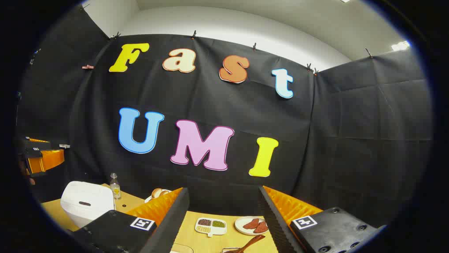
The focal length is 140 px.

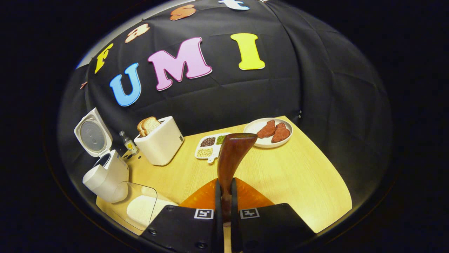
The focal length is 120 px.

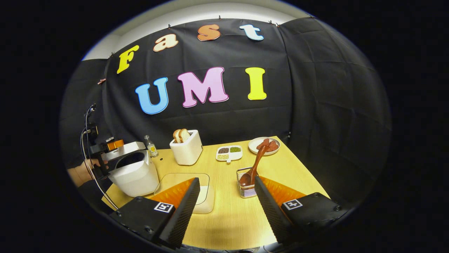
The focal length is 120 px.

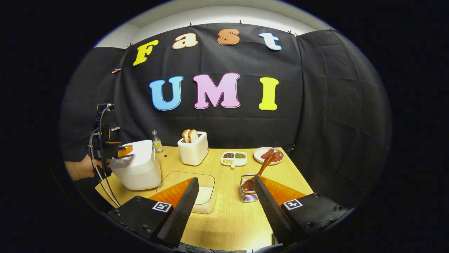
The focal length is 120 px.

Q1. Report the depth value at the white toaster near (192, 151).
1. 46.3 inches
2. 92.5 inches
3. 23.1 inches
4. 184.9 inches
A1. 3.

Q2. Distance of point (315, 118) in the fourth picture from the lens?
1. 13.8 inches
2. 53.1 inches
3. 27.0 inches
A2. 3.

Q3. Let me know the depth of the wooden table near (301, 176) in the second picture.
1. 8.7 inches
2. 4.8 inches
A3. 1.

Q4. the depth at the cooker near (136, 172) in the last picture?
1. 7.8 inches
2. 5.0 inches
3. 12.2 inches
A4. 3.

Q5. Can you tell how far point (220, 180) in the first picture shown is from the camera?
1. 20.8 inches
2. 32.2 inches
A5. 2.

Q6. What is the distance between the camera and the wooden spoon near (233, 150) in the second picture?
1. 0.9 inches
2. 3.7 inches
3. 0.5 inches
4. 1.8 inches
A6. 2.

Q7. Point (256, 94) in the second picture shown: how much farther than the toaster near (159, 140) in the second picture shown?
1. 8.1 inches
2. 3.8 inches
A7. 1.

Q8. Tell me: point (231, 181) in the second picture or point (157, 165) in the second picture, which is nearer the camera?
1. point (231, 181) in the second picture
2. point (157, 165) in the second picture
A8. 1.

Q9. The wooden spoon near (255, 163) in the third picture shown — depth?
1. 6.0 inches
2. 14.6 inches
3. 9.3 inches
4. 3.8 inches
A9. 2.

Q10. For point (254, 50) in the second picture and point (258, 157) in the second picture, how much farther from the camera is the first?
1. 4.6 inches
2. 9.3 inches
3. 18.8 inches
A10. 1.

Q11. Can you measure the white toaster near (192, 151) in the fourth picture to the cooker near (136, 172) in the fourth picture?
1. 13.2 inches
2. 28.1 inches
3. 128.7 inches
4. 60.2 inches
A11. 1.

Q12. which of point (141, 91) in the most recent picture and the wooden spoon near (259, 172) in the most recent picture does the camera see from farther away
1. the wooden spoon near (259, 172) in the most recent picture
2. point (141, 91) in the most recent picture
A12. 2.

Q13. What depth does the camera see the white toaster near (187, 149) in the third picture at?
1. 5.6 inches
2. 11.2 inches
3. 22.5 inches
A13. 3.

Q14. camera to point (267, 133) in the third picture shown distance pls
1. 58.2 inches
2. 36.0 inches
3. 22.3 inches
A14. 2.

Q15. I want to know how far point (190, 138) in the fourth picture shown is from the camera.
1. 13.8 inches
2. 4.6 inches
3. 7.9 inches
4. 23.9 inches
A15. 4.

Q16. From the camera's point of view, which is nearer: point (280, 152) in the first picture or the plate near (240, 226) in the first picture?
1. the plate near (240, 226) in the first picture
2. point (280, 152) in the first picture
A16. 1.

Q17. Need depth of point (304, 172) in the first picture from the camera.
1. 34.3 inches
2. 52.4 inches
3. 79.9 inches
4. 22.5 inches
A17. 1.

